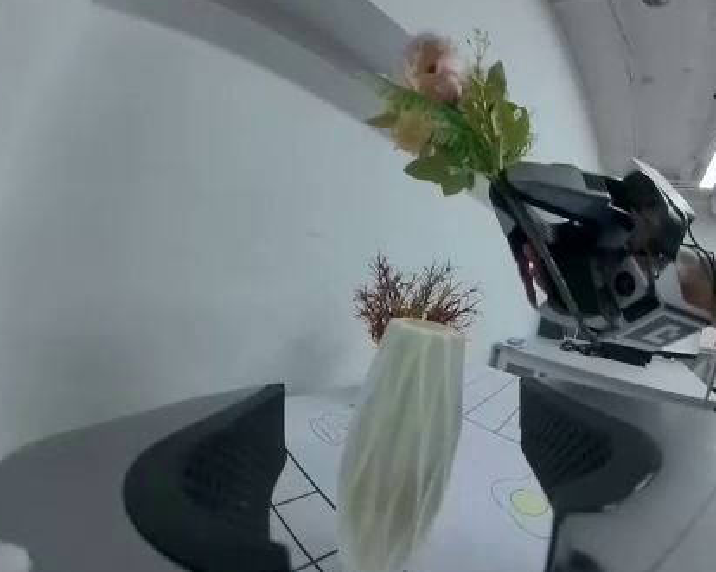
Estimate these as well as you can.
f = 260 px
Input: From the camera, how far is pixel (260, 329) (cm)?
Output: 51.7
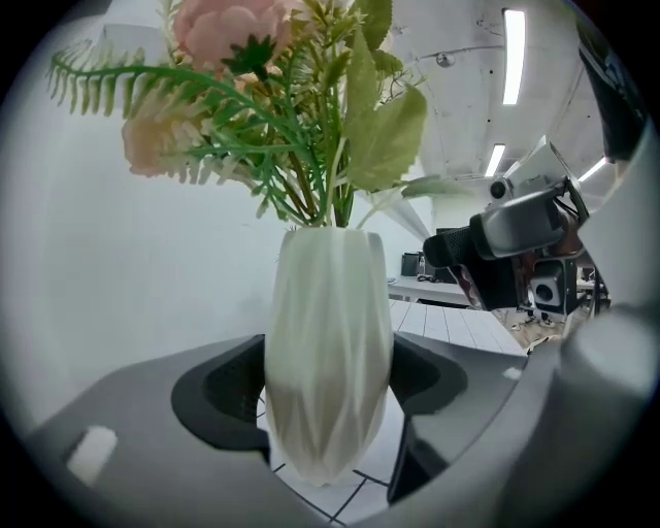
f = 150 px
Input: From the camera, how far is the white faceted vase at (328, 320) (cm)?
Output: 6.8
